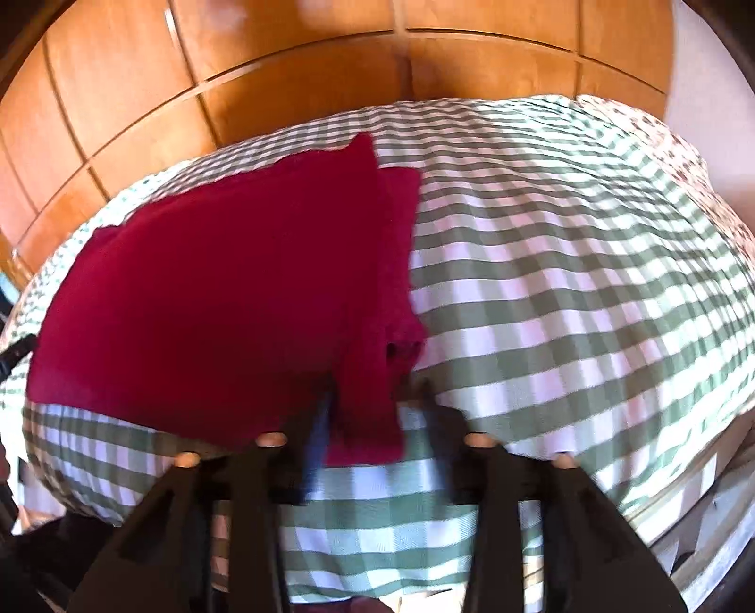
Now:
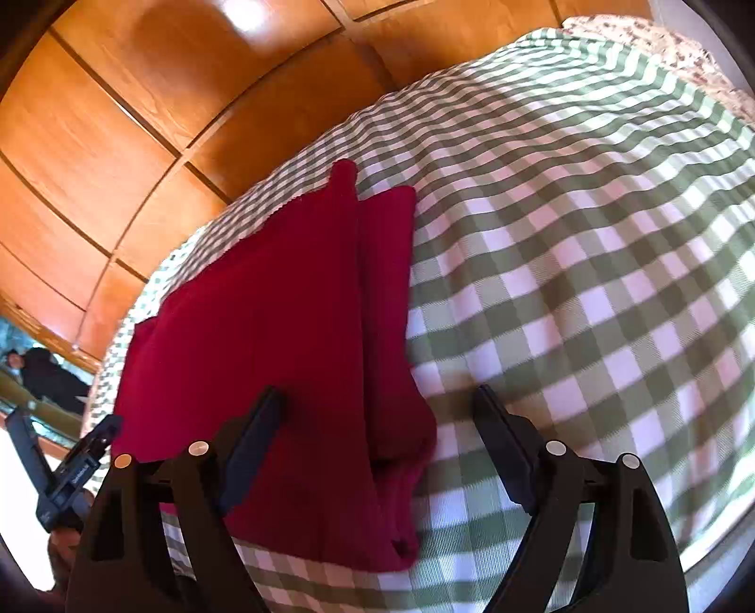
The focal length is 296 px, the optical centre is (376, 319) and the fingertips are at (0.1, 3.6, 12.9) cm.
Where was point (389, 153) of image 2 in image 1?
[400, 145]
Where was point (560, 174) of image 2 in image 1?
[539, 199]
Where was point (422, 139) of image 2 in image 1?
[430, 144]
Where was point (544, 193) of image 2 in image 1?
[525, 207]
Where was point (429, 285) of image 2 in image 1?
[426, 238]
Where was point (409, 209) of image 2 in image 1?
[415, 187]
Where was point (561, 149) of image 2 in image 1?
[543, 186]
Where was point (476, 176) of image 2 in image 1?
[472, 183]
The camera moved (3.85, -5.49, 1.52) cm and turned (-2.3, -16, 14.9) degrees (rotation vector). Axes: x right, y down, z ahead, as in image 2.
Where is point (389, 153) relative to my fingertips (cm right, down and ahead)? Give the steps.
In image 1: (400, 145)
Lens distortion: too large to triangulate
Estimated depth ≈ 25.3 cm
Right of the camera ≈ 1.3 cm
Down from the camera ≈ -16.1 cm
Offset = (right, down, depth) - fingertips = (1.3, -16.1, 25.3) - (0.1, 3.6, 12.9) = (1.2, -19.7, 12.4) cm
Between the fingers? no
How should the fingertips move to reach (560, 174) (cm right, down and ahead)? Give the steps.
In image 1: (539, 199)
Lens distortion: too large to triangulate
Estimated depth ≈ 14.9 cm
Right of the camera ≈ 12.1 cm
Down from the camera ≈ -9.6 cm
Offset = (right, down, depth) - fingertips = (12.1, -9.6, 14.9) - (0.1, 3.6, 12.9) = (12.0, -13.2, 2.0) cm
Between the fingers? no
